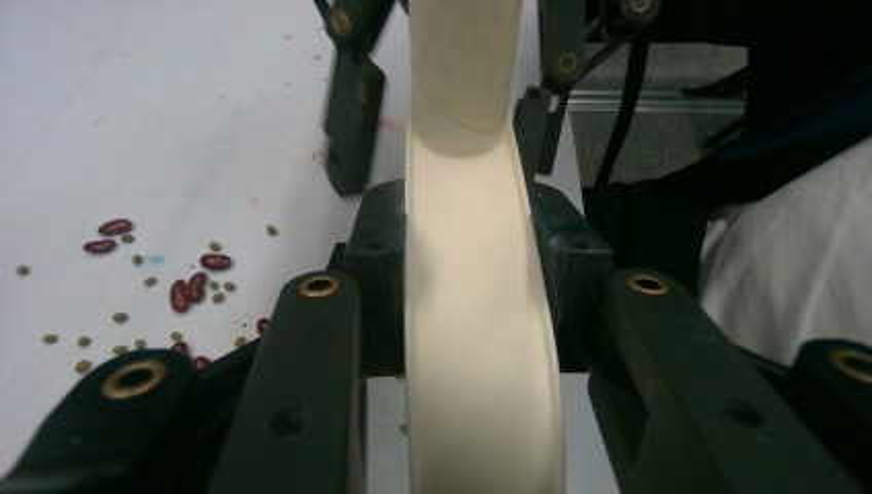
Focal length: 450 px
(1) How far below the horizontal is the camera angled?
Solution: 57°
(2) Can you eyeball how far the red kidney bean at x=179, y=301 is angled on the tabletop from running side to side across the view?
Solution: 76°
